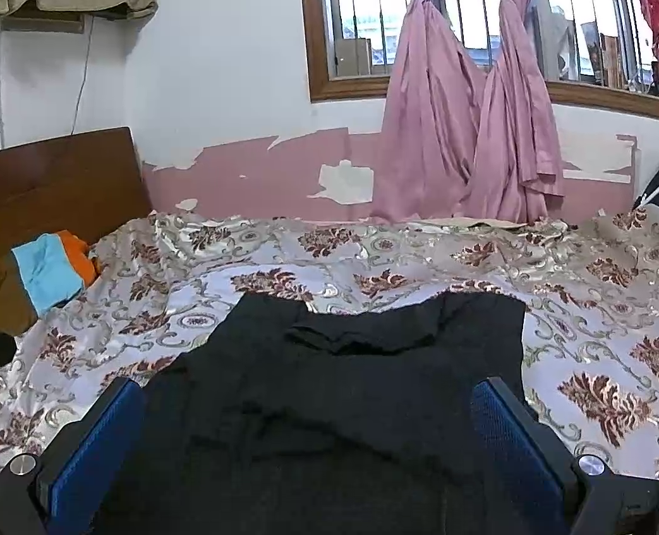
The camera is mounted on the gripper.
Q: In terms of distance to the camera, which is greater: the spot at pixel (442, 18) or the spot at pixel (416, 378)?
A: The spot at pixel (442, 18)
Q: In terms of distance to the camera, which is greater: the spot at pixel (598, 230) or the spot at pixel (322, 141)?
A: The spot at pixel (322, 141)
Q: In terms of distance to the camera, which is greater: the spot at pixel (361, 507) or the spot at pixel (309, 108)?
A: The spot at pixel (309, 108)
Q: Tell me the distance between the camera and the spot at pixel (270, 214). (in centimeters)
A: 157.1 cm
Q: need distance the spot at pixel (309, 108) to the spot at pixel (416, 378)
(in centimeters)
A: 118.5 cm
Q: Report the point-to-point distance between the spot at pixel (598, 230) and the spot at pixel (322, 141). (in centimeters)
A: 103.8 cm
